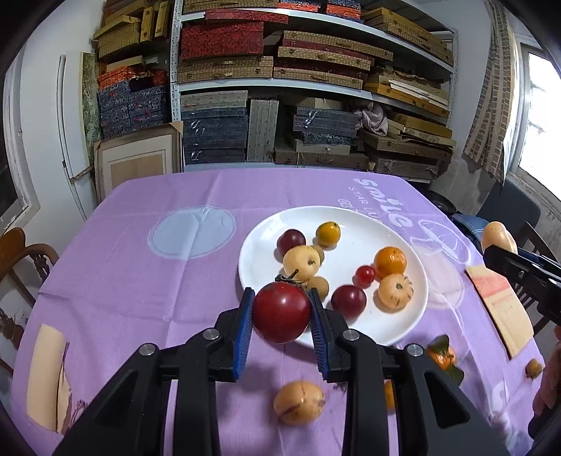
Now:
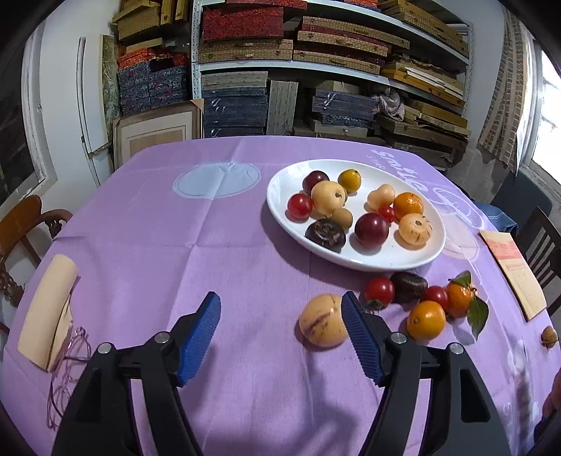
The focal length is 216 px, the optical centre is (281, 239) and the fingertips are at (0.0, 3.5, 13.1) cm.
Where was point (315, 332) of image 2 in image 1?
[288, 418]
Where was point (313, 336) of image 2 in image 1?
[286, 419]
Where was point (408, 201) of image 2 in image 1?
[390, 257]
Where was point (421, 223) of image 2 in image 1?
[402, 287]
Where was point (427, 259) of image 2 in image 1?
[406, 330]
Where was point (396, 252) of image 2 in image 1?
[375, 318]
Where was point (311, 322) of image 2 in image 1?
[284, 410]
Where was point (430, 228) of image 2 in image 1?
[411, 291]
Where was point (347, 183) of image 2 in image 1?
[325, 237]
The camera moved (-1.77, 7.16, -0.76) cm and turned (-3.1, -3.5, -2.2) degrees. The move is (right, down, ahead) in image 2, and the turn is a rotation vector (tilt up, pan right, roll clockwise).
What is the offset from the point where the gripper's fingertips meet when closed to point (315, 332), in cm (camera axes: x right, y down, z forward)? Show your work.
Match in image 1: (288, 418)
Lens distortion: too large to triangulate
Estimated depth ≈ 15.0 cm
Right of the camera ≈ 2.5 cm
Down from the camera ≈ 7.0 cm
From the fingertips = (right, down, depth) − fingertips = (2.5, 7.0, 15.0) − (0.0, 3.5, 13.1) = (2.5, 3.5, 1.9) cm
Between the fingers? no
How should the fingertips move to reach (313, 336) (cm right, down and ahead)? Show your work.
Match in image 1: (286, 419)
Lens distortion: too large to triangulate
Estimated depth ≈ 15.1 cm
Right of the camera ≈ 2.4 cm
Down from the camera ≈ 7.4 cm
From the fingertips = (right, down, depth) − fingertips = (2.4, 7.4, 15.1) − (0.0, 3.5, 13.1) = (2.4, 3.9, 2.0) cm
Between the fingers? no
